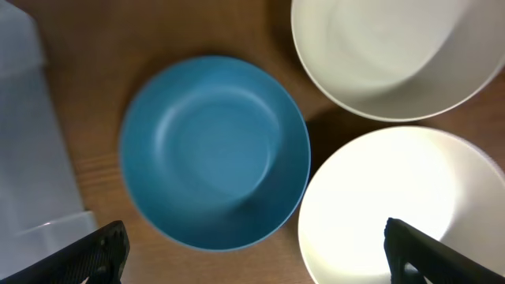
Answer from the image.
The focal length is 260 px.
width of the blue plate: 208 mm
